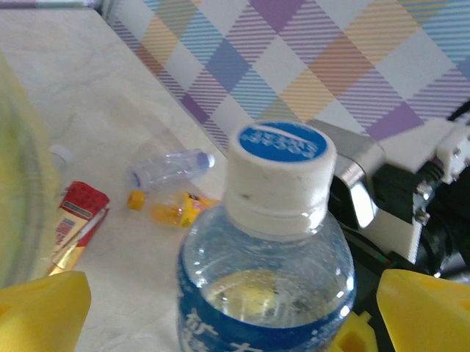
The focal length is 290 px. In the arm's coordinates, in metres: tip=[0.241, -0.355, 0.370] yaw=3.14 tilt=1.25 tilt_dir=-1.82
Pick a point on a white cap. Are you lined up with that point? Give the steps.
White cap: at (62, 154)
Where the gripper would land if lowered straight down: below the picture
Offset right in the picture ≈ -0.084 m
Offset up in the picture ≈ 0.259 m
Picture right, in the arm's axes = (cos(yaw), sin(yaw)) = (cos(3.14), sin(3.14)) = (-1.000, 0.002)
Picture up, in the arm's axes = (-sin(yaw), cos(yaw)) = (-0.002, -1.000)
Move = offset right × picture right + offset up × picture up = -0.084 × (-1.000, 0.002) + 0.259 × (-0.002, -1.000) = (0.083, -0.259) m
New position = tip + move = (0.241, -0.355) + (0.083, -0.259) = (0.324, -0.614) m
Length of the move = √(0.083² + (-0.259)²) = 0.272 m
Lined up (within 0.02 m)? 0.272 ≥ 0.02, so no
